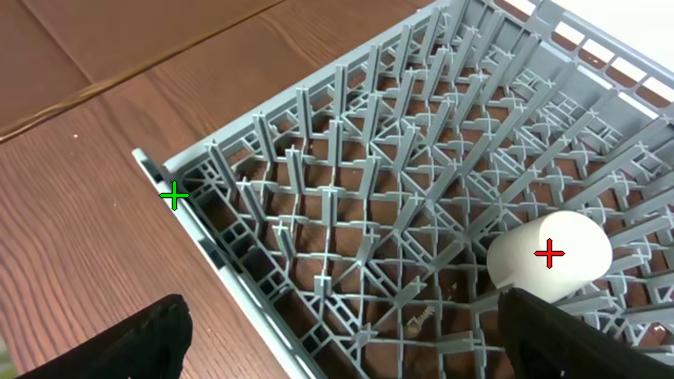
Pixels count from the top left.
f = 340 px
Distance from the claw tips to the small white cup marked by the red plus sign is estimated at twenty-four centimetres.
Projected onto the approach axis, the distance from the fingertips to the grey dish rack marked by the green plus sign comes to eighteen centimetres.
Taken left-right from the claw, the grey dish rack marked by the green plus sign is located fourteen centimetres left.
